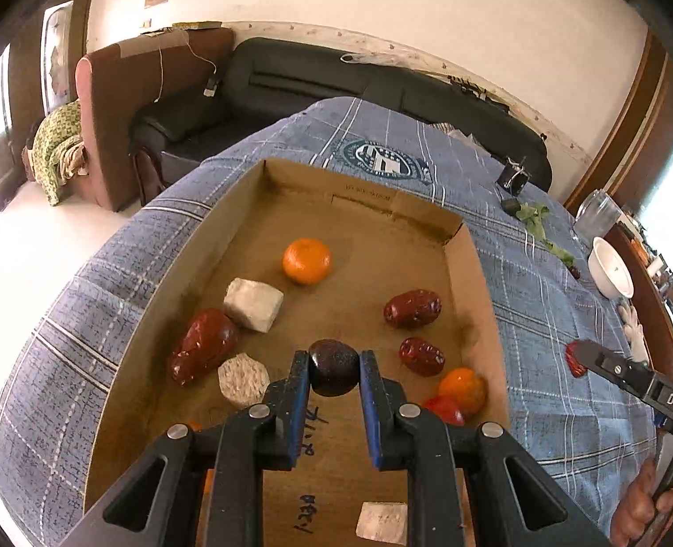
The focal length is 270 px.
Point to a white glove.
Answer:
[632, 330]

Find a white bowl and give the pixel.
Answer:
(610, 268)

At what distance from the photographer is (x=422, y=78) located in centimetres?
102.2

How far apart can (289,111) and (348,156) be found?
3.499ft

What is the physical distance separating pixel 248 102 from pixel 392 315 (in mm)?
1447

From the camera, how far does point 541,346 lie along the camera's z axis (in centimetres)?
21.7

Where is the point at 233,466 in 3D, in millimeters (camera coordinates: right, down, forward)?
(-25, 46, 50)

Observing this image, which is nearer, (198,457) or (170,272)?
(198,457)

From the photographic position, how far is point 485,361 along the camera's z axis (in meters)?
0.161

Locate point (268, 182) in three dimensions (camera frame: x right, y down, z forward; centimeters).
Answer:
(-6.4, -8.7, 24.3)

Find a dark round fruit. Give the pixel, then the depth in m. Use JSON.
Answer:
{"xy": [333, 367], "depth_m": 0.111}

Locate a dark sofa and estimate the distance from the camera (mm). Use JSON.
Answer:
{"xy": [337, 87], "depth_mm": 1096}

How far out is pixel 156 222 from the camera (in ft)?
0.623

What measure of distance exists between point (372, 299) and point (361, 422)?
8.9cm

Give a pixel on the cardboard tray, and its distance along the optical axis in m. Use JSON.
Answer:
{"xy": [480, 299], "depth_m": 0.191}

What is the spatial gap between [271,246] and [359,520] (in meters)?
0.192

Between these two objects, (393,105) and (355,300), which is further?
(393,105)

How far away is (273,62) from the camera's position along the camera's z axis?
107.9 centimetres

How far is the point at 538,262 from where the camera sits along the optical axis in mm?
316

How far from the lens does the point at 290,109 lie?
1158mm

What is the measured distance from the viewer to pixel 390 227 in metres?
0.258

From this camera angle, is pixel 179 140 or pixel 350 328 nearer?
pixel 350 328

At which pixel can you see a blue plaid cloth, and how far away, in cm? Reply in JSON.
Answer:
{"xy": [535, 308], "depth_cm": 25.2}
